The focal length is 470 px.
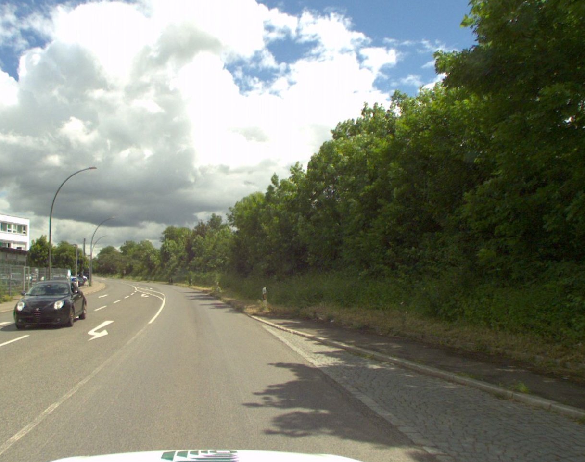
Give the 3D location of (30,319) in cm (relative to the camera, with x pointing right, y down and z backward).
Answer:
(-782, 259, -1250)

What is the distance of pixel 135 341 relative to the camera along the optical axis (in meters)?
10.2

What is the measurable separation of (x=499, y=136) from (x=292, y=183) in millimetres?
16088

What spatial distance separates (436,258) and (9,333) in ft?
40.4

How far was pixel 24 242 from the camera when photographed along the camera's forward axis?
2818 inches

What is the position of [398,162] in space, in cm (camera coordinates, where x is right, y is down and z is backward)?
(298, -198, -1542)

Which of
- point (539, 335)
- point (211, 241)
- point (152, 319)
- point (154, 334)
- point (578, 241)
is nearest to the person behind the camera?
point (539, 335)

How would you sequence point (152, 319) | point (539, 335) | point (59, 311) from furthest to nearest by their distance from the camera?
point (152, 319) → point (59, 311) → point (539, 335)

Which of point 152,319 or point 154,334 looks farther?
point 152,319

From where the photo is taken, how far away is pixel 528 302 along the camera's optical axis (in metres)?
10.5

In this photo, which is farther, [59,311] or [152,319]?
[152,319]

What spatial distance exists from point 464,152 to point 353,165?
783cm

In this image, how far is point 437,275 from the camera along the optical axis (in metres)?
14.5

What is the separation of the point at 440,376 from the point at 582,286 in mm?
3633

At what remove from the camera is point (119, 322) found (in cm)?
1449

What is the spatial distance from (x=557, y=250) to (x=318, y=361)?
18.8ft

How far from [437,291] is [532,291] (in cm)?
289

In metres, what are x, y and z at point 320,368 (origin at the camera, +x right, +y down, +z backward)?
(0.40, 2.25, -7.77)

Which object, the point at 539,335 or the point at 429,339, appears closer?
the point at 539,335

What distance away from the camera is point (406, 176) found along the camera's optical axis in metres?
15.8

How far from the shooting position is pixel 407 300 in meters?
14.2

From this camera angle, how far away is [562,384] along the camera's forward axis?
6984 mm

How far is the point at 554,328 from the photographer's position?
9.58 m
